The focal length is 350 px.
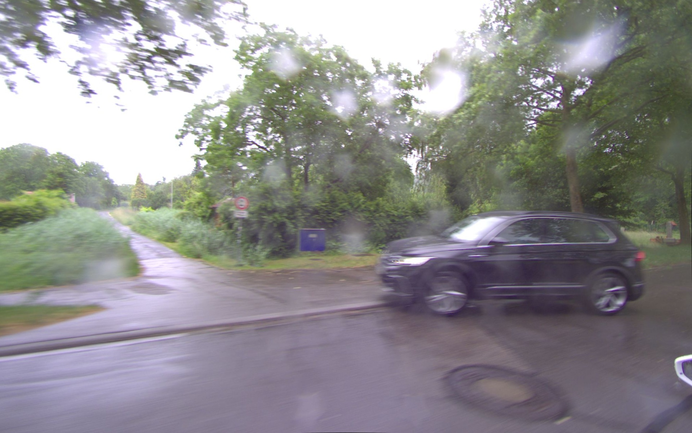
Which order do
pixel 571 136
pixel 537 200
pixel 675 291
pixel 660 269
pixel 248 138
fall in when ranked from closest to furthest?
pixel 675 291 → pixel 660 269 → pixel 571 136 → pixel 248 138 → pixel 537 200

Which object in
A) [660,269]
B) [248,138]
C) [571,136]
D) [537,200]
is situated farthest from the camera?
[537,200]

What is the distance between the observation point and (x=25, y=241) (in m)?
14.5

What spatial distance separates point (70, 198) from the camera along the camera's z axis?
3761cm

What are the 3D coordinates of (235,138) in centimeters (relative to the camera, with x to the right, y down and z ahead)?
(-666, -456, 2093)

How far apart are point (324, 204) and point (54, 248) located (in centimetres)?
1188

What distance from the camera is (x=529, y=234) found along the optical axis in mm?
6003

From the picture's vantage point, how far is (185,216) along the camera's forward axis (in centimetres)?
2941

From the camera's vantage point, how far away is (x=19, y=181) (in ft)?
241

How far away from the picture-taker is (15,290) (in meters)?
10.4

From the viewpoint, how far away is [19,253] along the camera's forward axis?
1334 centimetres

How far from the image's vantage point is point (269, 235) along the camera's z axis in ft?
62.5

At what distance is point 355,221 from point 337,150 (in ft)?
13.8

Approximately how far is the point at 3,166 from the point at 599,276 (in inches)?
4065

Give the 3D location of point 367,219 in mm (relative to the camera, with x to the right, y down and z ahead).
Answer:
(1124, 30, 21675)

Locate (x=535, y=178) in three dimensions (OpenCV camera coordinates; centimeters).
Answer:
(1670, -352, 3169)

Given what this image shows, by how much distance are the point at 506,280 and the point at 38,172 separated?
326 ft

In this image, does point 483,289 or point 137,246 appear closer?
point 483,289

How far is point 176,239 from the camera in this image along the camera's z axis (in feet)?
84.1

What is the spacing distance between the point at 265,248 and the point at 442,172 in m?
16.0

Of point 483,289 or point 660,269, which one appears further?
point 660,269

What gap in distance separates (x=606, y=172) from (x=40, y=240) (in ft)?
119

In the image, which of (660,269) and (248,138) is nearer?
(660,269)
